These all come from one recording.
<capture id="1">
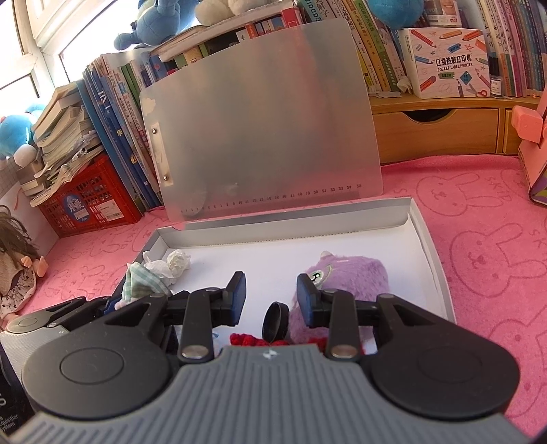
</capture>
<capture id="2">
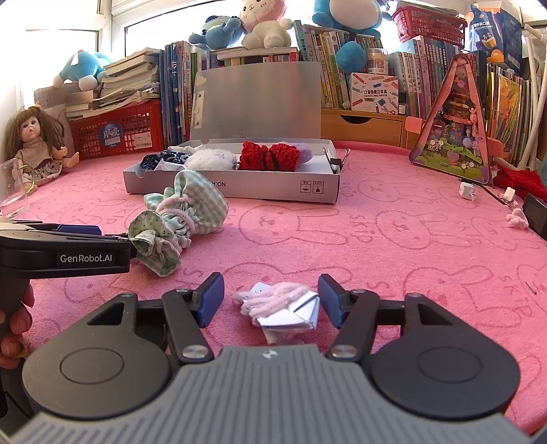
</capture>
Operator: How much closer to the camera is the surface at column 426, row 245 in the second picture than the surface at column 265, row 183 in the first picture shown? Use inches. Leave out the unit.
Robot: 4.7
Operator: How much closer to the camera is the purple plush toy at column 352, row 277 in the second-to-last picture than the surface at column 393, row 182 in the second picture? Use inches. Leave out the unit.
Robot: 7.7
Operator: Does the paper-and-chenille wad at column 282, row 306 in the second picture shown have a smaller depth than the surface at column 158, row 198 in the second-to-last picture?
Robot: yep
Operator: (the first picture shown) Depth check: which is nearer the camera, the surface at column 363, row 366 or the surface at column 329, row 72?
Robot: surface at column 363, row 366
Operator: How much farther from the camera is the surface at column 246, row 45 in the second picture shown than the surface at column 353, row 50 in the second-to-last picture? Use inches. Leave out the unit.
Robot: 12.9
